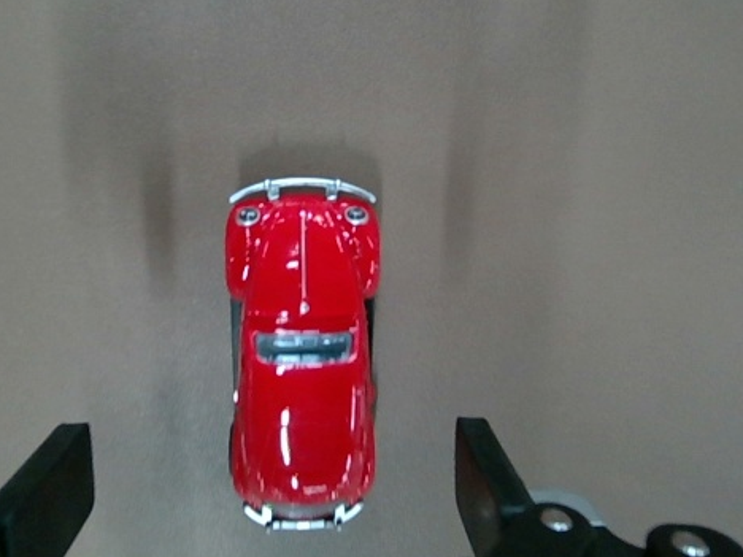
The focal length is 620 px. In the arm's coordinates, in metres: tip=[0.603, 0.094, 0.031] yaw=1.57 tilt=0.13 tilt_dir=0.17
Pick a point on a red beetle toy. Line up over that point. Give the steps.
Red beetle toy: at (300, 359)
Where the gripper would land: (277, 425)
Gap right in the image ≈ 0.007 m
Gap up in the image ≈ 0.018 m
Image right, in the arm's axes = (cos(yaw), sin(yaw)) = (cos(1.57), sin(1.57)) = (0.001, 1.000)
Image up, in the arm's axes = (-sin(yaw), cos(yaw)) = (-1.000, 0.001)
Move = gap right × image right + gap up × image up = 0.007 × (0.001, 1.000) + 0.018 × (-1.000, 0.001) = (-0.018, 0.007) m
Target = tip + move = (0.603, 0.094) + (-0.018, 0.007) = (0.585, 0.101) m
Distance to move = √((-0.018)² + 0.007²) = 0.019 m
Lined up already (within 0.02 m)? 0.019 < 0.02, so yes
